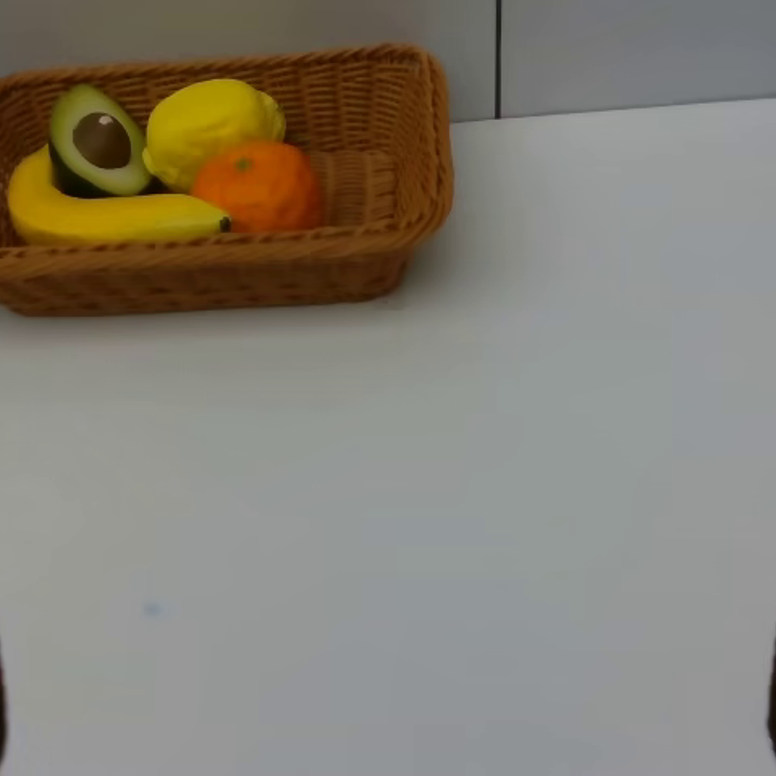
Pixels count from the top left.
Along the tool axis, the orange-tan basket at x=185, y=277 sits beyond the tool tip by 0.41 m.
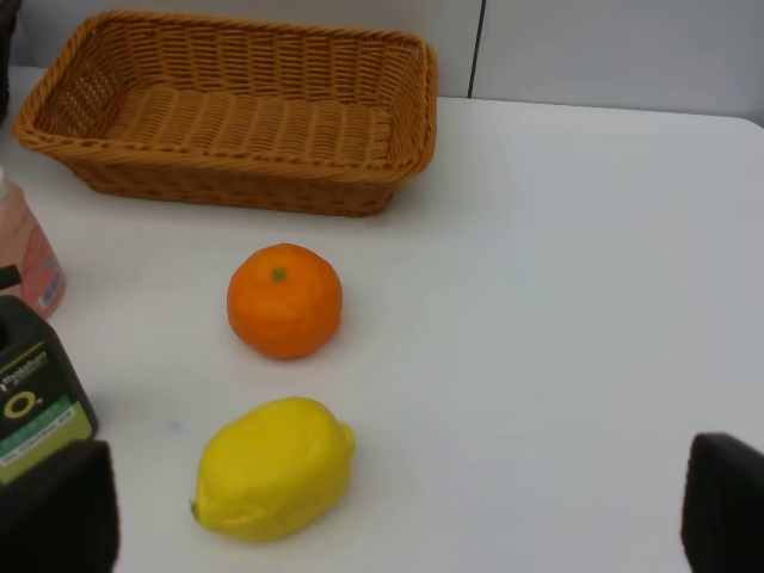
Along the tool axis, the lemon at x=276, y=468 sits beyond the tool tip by 0.20 m.
